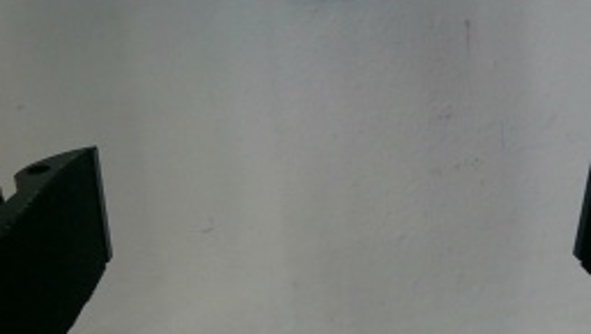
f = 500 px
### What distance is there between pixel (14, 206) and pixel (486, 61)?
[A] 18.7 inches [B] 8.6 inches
B

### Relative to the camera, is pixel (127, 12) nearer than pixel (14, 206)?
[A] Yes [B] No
B

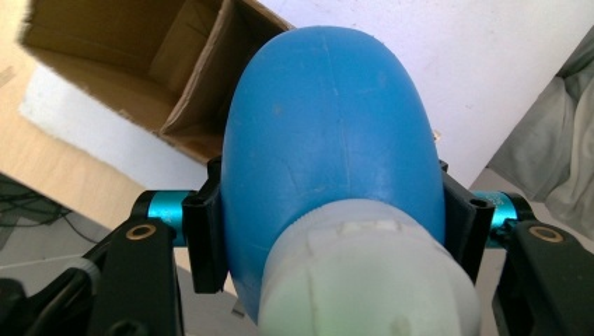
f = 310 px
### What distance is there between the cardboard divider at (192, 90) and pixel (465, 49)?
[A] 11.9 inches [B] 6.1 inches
A

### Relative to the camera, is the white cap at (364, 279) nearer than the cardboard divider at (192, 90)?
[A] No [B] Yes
B

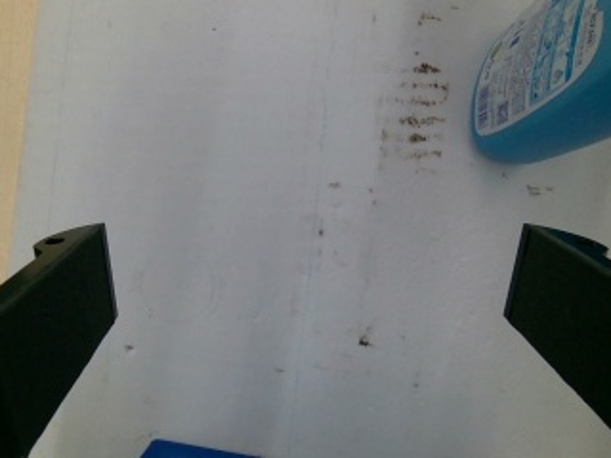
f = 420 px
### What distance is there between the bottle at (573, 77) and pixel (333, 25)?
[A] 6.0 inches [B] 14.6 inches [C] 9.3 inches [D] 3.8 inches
A

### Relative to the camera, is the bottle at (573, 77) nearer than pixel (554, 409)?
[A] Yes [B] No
A

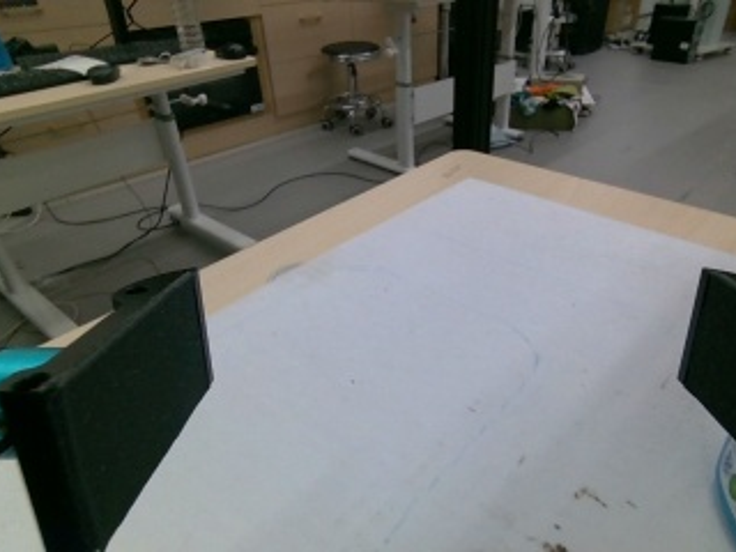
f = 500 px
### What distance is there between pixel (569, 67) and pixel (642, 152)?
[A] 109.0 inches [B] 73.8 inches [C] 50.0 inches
B

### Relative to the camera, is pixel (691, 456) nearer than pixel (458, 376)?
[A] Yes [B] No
A

